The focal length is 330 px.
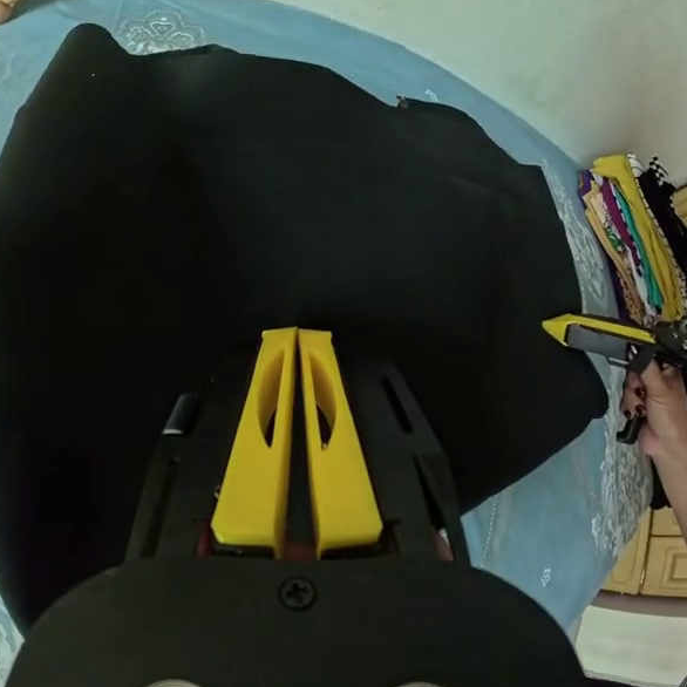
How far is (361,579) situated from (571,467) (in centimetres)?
55.1

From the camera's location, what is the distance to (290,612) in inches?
1.72

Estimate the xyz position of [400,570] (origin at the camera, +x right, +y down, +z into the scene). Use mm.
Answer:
(12, 41, 52)

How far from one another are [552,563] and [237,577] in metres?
0.556

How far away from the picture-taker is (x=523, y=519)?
356 mm

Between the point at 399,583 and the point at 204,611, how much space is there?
0.113ft

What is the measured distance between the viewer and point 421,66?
1.722 ft

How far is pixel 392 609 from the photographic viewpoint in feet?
0.151

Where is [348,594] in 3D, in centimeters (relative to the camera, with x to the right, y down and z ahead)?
(0.2, 4.4, 4.8)

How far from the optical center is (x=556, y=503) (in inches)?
15.80

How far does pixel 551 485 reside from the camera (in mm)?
400

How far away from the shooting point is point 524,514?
35.9 cm

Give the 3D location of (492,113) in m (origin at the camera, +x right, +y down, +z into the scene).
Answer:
(0.370, -0.536, 0.632)

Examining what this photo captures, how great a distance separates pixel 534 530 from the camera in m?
0.365

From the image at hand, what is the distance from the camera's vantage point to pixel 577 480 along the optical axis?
0.443m
